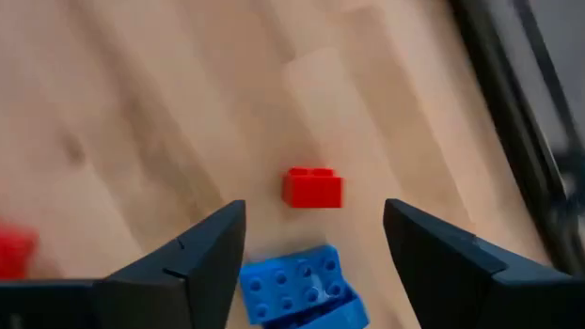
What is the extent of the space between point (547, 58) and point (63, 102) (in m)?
0.347

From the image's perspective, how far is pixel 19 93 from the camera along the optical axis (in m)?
0.172

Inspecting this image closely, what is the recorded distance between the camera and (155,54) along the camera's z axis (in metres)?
0.188

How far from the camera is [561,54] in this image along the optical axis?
0.814 ft

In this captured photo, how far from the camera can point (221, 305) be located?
0.262ft

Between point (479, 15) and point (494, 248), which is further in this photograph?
point (479, 15)

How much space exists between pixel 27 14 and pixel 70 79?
4.0 cm

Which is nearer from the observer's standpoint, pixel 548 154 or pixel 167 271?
pixel 167 271

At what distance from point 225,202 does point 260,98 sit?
7.2cm

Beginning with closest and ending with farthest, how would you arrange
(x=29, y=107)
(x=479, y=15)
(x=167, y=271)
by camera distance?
(x=167, y=271), (x=29, y=107), (x=479, y=15)

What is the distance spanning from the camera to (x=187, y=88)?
19.3 cm

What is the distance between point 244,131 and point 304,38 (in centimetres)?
7.5

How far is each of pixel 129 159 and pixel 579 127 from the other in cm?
34.6

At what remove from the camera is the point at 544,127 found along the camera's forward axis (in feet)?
0.800

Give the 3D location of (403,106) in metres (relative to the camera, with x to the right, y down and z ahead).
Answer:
(0.082, -0.043, 0.226)

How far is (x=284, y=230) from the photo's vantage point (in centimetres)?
21.0

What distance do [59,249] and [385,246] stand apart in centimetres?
21.1

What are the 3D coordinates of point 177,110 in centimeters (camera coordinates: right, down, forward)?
(-7.2, -3.4, 19.2)

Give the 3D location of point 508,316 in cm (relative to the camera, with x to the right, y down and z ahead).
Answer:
(4.0, 2.8, 5.7)

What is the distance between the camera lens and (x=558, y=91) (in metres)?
0.247

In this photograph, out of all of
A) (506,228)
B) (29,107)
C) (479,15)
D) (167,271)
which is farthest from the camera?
(506,228)

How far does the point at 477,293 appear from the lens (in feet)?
0.211

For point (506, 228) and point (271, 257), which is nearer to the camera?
point (271, 257)
